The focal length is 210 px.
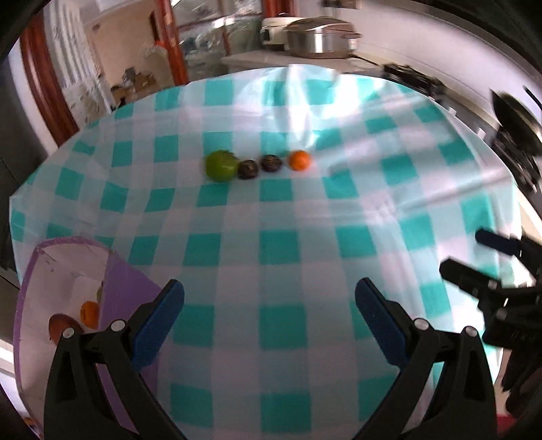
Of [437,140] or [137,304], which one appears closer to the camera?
[137,304]

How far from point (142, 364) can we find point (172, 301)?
4.0 cm

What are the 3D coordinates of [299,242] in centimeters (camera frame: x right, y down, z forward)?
(4.2, 2.6, 29.3)

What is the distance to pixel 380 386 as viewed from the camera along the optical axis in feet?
0.543

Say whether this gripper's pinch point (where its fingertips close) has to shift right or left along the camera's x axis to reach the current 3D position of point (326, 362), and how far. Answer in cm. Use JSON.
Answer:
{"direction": "right", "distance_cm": 6.4}

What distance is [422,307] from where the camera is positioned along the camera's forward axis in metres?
0.215

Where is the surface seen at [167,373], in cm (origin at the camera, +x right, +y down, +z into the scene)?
(-12.9, 18.7, 18.9)

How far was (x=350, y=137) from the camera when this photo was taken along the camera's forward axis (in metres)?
0.354

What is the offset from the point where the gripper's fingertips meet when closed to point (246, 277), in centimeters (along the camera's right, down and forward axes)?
(-3.1, 3.5, 13.6)

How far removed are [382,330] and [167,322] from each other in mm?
100

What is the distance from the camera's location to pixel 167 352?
20.7 centimetres

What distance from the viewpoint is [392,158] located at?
29.4 centimetres

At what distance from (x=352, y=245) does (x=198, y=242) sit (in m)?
0.228

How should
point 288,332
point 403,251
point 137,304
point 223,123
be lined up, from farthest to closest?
point 223,123 → point 403,251 → point 288,332 → point 137,304

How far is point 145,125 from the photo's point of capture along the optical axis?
1.128 feet

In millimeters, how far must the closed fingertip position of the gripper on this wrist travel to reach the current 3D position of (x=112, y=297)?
150

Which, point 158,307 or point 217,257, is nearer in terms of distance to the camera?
point 158,307

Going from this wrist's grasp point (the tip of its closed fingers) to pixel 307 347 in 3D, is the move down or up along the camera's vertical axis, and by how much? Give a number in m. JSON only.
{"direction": "down", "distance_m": 0.108}

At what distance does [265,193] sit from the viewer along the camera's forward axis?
353mm

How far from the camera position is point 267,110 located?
1.210 ft

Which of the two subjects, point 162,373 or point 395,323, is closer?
point 395,323

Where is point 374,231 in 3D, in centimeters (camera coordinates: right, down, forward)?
(16.1, 1.0, 29.4)

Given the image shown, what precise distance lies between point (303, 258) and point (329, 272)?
0.040 metres

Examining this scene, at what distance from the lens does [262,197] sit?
347 mm

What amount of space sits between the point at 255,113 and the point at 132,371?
41.9cm

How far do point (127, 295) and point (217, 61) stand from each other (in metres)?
1.780

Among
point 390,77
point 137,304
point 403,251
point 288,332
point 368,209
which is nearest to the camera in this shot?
point 137,304
